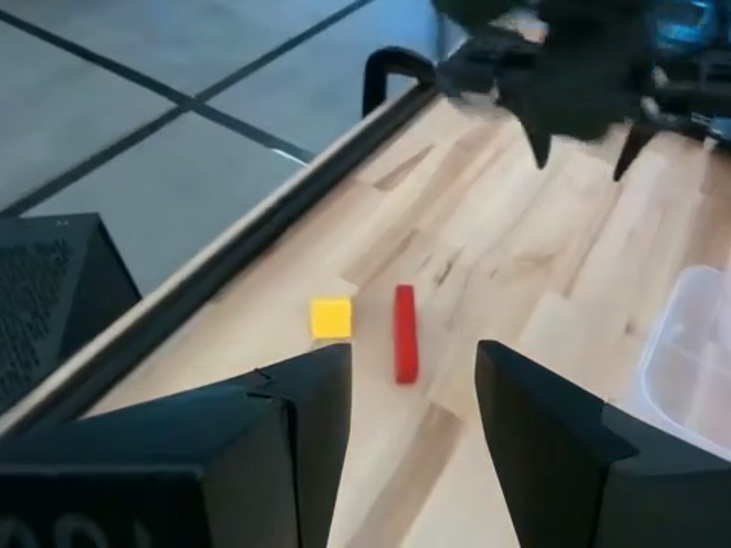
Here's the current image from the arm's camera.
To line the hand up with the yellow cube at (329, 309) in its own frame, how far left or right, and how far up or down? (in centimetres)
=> Aligning the claw with the yellow cube at (329, 309) in the gripper's frame takes 4 centimetres left and 10 centimetres down.
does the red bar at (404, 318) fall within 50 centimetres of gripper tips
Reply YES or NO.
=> YES.
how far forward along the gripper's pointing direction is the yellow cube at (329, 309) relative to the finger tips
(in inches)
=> Along the gripper's pointing direction, the yellow cube at (329, 309) lies ahead of the fingertips by 10 inches.
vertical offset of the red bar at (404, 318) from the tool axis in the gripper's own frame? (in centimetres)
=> The up/down move of the end effector in its own frame that lines it up with the red bar at (404, 318) is 10 centimetres down.
